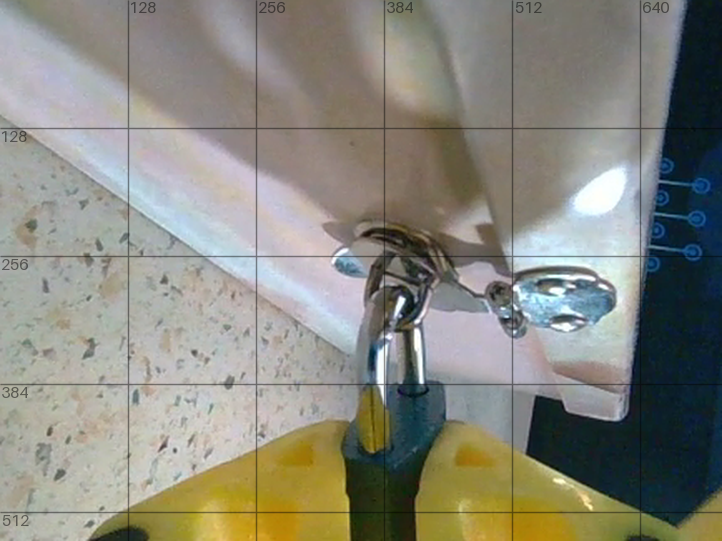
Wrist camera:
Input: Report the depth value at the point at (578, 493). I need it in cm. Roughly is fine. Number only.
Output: 7
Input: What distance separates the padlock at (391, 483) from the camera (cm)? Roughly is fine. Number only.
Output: 8
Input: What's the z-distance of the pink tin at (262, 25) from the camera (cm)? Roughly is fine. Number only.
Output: 5
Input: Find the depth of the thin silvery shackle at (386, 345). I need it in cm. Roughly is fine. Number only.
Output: 8
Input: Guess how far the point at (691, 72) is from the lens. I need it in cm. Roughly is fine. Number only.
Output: 70
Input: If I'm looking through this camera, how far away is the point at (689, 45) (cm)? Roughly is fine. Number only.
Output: 71
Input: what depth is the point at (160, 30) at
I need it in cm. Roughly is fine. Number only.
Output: 6
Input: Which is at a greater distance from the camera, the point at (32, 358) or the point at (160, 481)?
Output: point at (160, 481)
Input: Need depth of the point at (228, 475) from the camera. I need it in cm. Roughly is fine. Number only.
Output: 8
